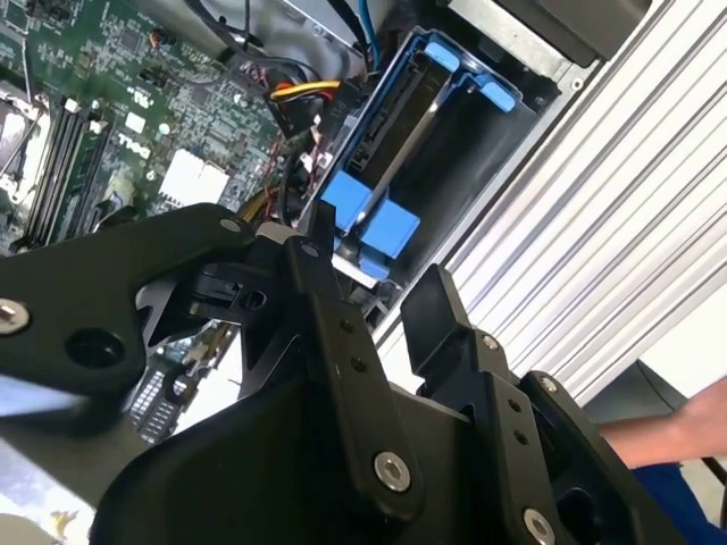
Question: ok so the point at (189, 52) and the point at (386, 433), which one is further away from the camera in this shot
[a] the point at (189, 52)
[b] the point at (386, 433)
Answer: [a]

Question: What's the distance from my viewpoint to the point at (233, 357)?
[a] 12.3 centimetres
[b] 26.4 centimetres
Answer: [b]

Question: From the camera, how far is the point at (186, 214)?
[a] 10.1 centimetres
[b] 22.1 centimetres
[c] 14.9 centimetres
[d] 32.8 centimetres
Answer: [a]

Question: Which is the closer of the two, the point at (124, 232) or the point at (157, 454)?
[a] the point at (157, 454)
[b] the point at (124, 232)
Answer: [a]

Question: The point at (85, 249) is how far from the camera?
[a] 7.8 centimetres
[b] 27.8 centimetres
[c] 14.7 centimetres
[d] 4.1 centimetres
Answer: [a]

